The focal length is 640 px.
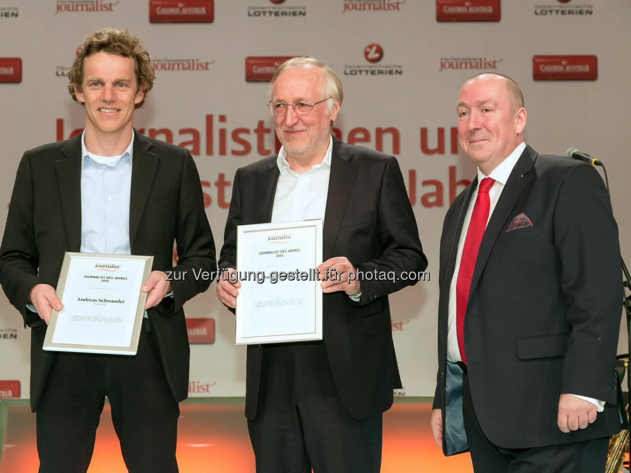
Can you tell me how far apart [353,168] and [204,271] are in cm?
69

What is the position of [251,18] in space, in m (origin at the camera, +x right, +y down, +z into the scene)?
(-0.55, -1.87, 5.47)

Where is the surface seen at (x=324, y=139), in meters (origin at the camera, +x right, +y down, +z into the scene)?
(0.04, -0.38, 2.53)

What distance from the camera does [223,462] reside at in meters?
3.63

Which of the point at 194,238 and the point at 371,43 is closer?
the point at 194,238

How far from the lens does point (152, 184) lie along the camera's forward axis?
2379mm

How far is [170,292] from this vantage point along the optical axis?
90.7 inches

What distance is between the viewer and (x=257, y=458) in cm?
237

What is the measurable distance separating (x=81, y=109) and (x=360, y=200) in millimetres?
3953

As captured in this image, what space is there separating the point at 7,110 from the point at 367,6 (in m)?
3.23

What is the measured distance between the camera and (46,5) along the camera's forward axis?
544cm

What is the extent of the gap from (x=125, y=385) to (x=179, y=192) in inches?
29.2

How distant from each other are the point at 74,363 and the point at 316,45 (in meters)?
3.97

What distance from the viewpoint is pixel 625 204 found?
5538 mm

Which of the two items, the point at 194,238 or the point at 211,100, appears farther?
the point at 211,100

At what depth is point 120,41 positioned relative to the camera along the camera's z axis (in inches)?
95.4

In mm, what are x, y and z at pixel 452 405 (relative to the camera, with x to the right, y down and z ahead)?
(495, 611, 2315)

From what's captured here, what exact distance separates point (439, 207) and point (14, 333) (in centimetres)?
384

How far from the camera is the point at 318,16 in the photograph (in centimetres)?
549

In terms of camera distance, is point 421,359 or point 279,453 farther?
point 421,359

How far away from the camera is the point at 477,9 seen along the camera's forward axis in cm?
546
